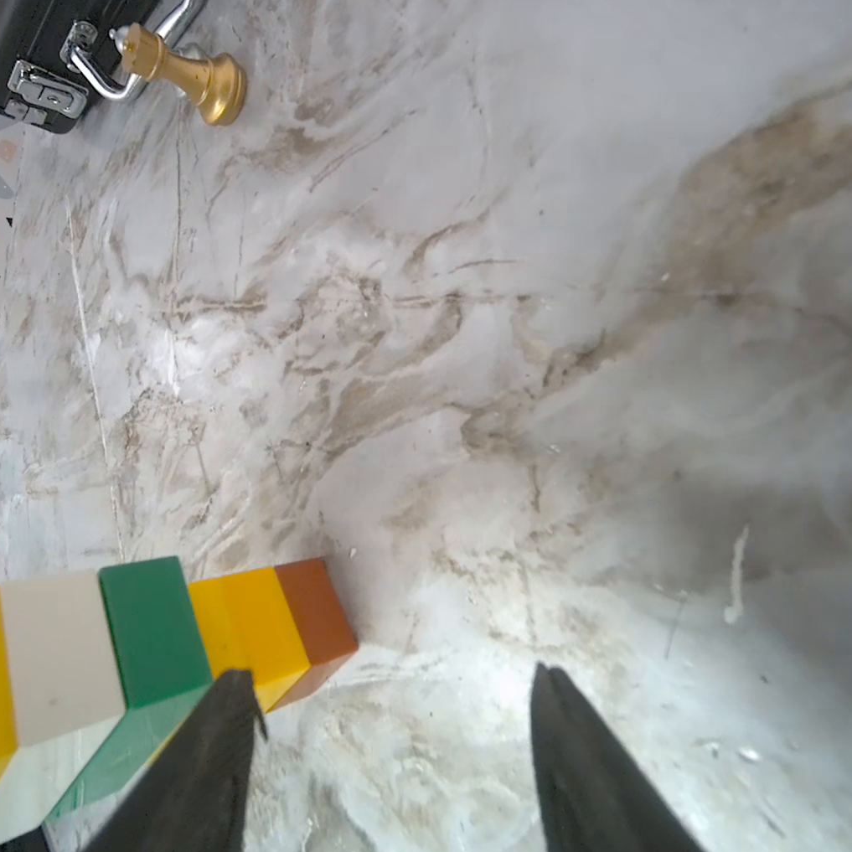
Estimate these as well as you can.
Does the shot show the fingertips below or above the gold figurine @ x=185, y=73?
below
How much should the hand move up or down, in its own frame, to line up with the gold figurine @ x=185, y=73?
up by 3.5 inches
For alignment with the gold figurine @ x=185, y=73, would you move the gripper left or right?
left
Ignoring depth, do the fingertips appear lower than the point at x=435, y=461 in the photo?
yes
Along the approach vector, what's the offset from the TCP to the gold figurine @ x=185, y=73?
8.0 inches
